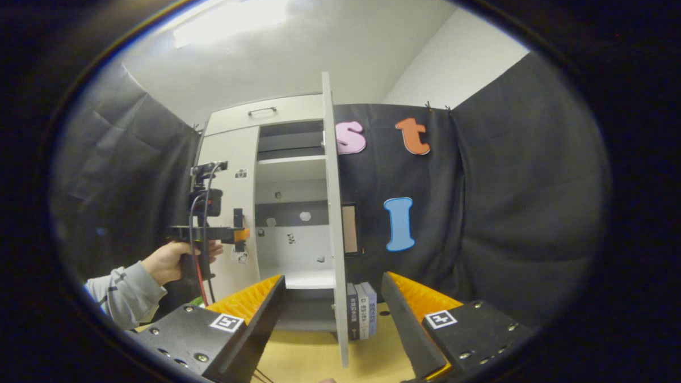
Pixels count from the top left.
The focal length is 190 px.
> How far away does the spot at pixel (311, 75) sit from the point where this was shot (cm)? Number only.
186.7
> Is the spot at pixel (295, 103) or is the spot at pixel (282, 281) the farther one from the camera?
spot at pixel (295, 103)
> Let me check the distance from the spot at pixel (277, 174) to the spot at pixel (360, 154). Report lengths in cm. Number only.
46.2
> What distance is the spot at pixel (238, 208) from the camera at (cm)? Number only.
51.2
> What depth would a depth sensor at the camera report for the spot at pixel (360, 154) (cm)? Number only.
95.4
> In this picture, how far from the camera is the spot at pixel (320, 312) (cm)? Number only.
63.9
